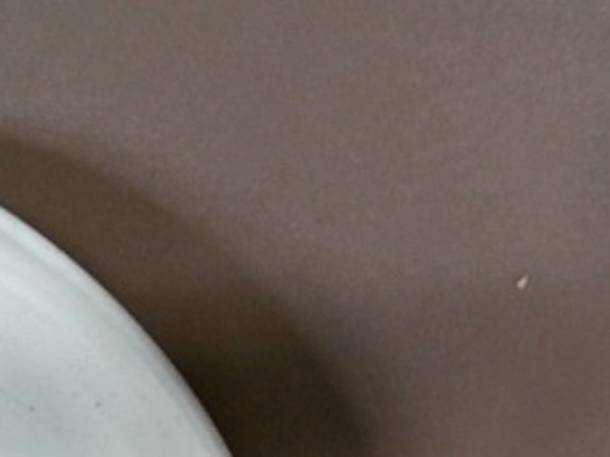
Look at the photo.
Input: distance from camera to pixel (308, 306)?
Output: Approximately 15.9 centimeters.
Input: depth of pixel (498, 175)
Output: It's roughly 15.0 centimeters from the lens.
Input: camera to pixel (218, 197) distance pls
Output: About 16.1 centimeters.
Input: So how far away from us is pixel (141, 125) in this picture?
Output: I'd say 16.3 centimeters.
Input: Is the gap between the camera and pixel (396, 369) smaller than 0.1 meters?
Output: No
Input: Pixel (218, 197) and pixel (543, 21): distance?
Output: It comes to 6.3 centimeters.
